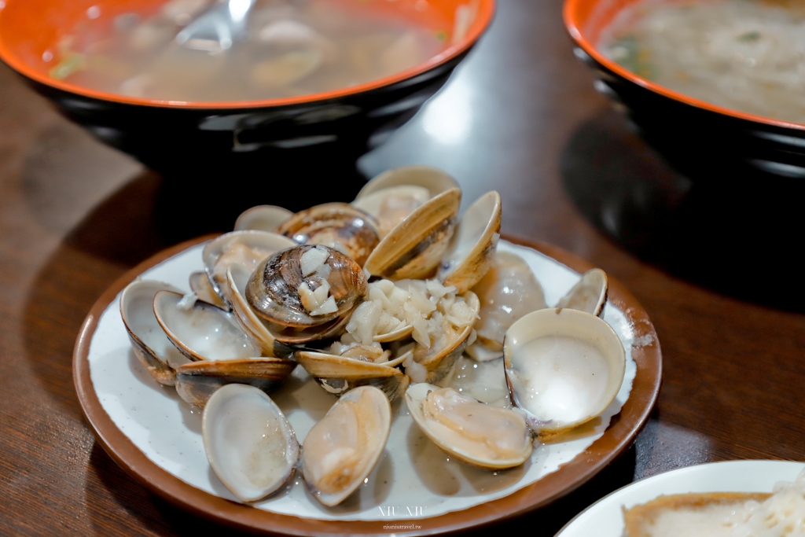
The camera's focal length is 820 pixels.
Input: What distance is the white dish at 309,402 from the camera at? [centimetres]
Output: It's 29.0cm away.
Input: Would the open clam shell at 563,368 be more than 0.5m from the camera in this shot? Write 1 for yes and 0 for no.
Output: 0
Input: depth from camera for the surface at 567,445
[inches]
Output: Roughly 10.4in.
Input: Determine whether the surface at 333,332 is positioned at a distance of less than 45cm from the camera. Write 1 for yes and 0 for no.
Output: 1
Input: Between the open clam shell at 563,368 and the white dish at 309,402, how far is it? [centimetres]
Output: I'd say 8.9cm.
